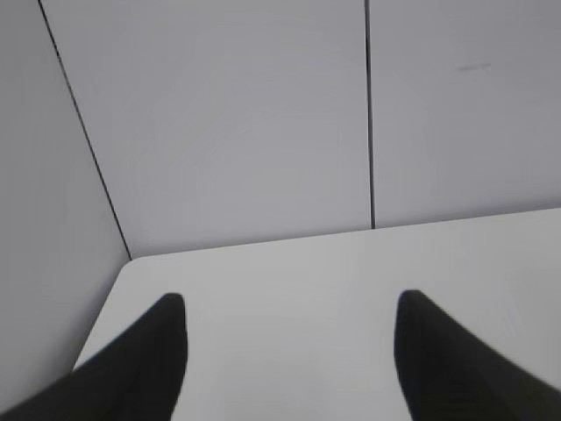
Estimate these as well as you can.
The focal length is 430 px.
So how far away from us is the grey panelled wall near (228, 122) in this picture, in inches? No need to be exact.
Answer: 22 inches
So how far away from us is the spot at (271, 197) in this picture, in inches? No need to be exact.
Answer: 25 inches
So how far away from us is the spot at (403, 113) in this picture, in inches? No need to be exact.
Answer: 22 inches
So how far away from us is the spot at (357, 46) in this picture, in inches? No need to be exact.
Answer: 21 inches
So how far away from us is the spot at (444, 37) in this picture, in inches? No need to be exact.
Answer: 20 inches
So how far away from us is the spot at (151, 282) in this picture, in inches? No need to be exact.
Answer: 24 inches
